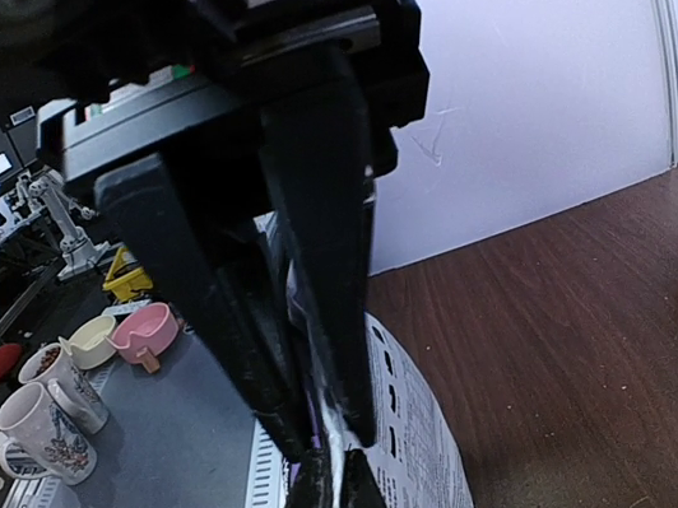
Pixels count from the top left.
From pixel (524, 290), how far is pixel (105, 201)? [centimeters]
56.4 cm.
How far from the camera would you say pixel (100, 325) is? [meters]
0.788 m.
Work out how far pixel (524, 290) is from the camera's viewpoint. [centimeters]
55.4 cm.
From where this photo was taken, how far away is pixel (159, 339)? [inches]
27.1 in.
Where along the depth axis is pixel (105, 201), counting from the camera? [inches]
3.2 in.
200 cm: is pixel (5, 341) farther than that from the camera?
Yep.
